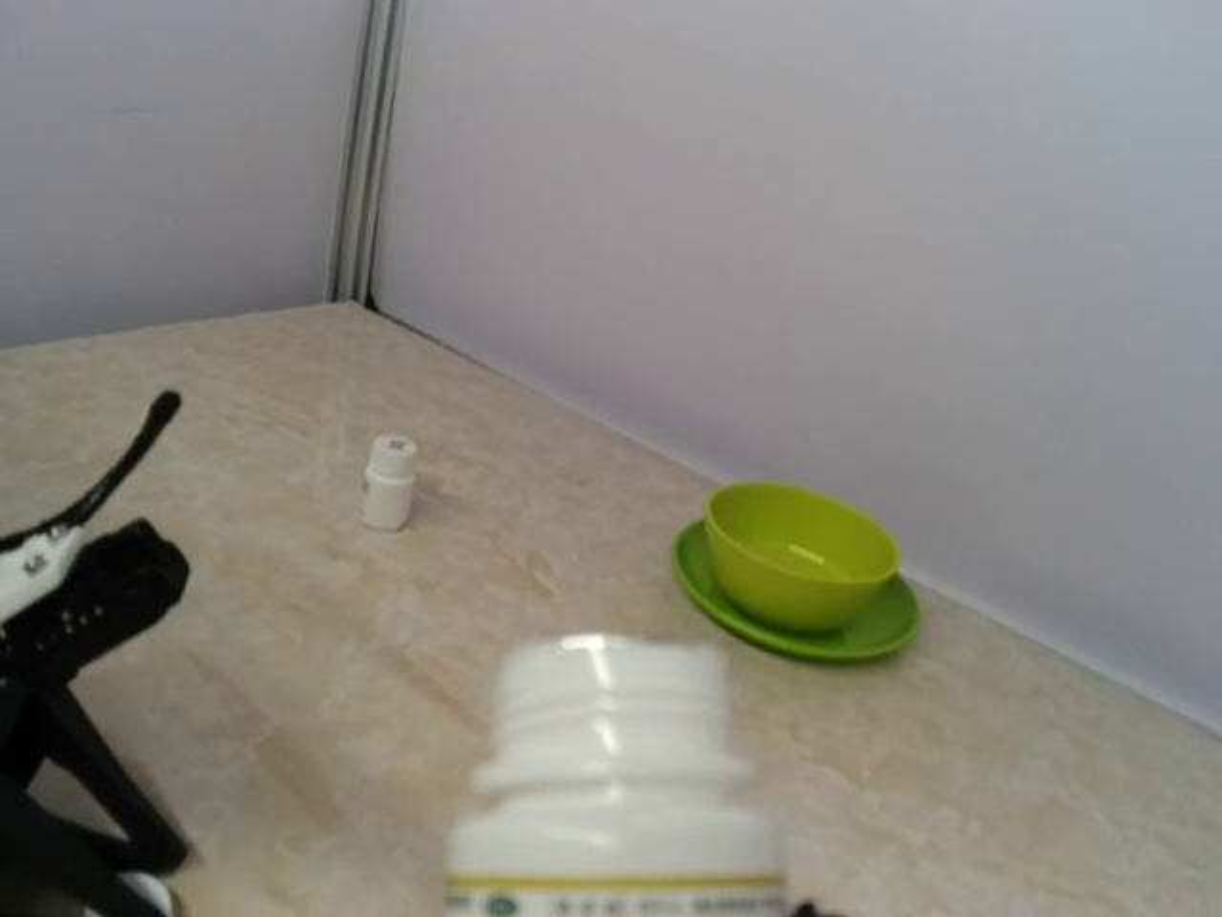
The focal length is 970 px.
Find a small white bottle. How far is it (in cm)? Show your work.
Pixel: (388, 491)
Edge pixels: (383, 530), (394, 437)
Apparent span = √((394 − 383)² + (530 − 437)²) = 94 px
Actual span ≈ 5.4 cm
Depth = focal length × actual span / apparent span = 970 × 5.4 / 94 = 55.7 cm
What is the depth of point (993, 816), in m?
0.427
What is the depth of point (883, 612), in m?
0.561
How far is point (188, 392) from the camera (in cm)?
68.2
